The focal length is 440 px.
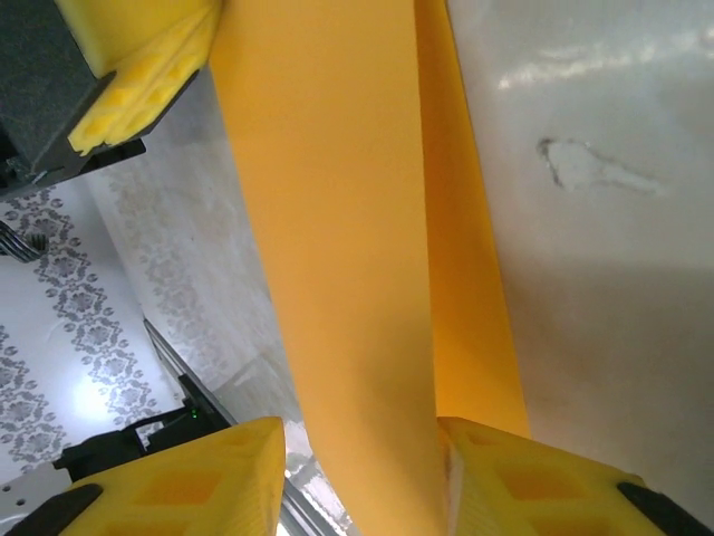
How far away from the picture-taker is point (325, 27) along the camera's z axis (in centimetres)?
8.8

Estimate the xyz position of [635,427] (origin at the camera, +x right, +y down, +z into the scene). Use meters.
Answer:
(0.046, 0.025, 0.071)

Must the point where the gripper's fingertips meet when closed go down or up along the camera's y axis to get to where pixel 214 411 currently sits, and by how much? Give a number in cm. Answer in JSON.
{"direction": "down", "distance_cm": 10.4}

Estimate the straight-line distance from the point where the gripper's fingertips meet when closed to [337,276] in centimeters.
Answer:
4.5

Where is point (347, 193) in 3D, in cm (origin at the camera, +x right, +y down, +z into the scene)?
(-0.2, -1.9, 10.4)

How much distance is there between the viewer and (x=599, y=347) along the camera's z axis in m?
0.07

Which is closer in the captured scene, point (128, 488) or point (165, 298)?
point (128, 488)

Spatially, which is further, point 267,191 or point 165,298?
point 165,298

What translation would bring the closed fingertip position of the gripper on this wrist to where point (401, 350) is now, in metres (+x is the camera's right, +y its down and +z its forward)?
(0.010, -0.017, 0.014)

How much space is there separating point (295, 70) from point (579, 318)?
81 mm

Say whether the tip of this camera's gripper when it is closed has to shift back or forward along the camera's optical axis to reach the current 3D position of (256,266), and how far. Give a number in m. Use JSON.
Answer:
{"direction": "forward", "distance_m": 0.092}

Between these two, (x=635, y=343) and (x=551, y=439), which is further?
(x=551, y=439)

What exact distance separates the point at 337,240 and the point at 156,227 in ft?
0.84

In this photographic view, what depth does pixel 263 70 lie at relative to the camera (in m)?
0.11

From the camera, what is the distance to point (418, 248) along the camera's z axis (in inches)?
3.56

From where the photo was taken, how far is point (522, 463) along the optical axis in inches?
2.78

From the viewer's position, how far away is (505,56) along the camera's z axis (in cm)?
6.4

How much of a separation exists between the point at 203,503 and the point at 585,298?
2.55 inches

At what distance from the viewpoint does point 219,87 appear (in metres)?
0.14

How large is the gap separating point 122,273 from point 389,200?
0.70 m

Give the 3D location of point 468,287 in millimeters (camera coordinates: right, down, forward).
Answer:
(22, 3, 89)

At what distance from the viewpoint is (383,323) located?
11.0 cm

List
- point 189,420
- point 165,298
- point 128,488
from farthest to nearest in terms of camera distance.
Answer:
point 189,420 > point 165,298 > point 128,488

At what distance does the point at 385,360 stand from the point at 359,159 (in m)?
0.05

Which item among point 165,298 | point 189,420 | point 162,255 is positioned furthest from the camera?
point 189,420

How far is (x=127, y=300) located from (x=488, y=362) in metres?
0.71

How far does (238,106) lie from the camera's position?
0.13 meters
